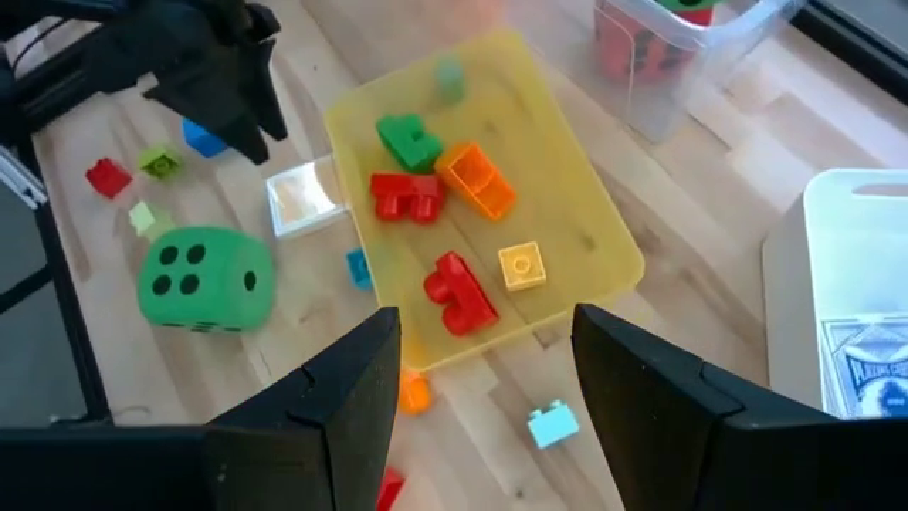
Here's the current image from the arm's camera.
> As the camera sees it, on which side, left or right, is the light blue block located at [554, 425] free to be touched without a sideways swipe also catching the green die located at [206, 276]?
right
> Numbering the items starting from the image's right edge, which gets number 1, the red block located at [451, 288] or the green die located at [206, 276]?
the red block
